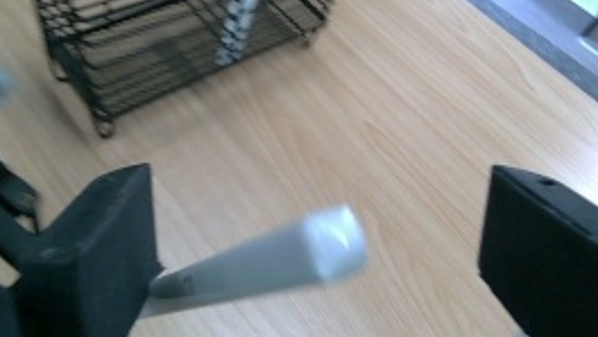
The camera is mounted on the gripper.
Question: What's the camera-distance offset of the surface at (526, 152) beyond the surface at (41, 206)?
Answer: about 0.107 metres

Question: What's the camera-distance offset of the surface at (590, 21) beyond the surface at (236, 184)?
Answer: about 1.286 metres

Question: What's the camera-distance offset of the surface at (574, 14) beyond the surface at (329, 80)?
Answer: about 1.224 metres

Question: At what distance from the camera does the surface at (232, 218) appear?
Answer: about 0.318 metres

